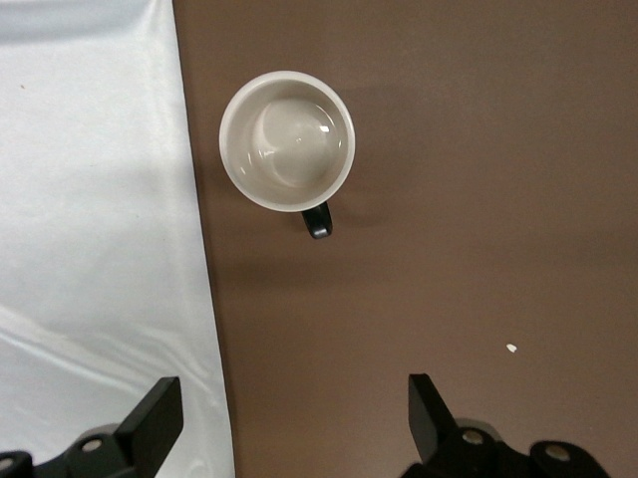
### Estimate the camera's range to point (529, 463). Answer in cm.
9.8

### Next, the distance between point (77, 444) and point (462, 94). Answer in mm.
330

